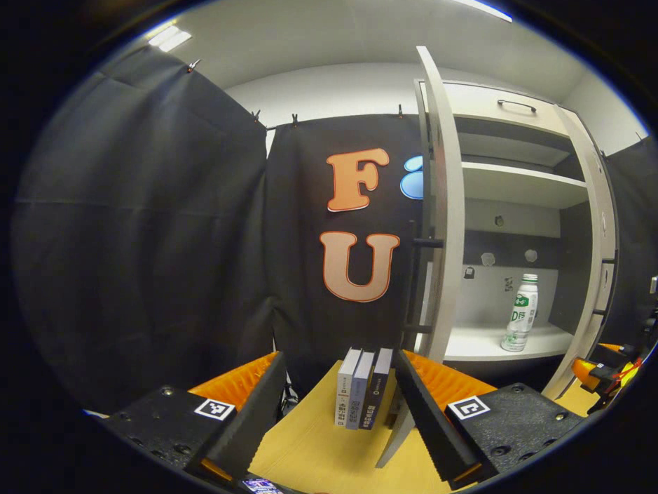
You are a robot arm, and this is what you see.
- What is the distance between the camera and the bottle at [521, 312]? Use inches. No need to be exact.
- About 13 in.
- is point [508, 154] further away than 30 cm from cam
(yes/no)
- Yes.
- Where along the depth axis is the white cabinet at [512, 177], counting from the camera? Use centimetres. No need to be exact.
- About 36 cm.
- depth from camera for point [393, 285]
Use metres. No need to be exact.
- About 0.82 m.
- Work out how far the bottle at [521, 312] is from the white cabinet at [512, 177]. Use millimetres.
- About 341 mm.
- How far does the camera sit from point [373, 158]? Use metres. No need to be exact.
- About 0.90 m.
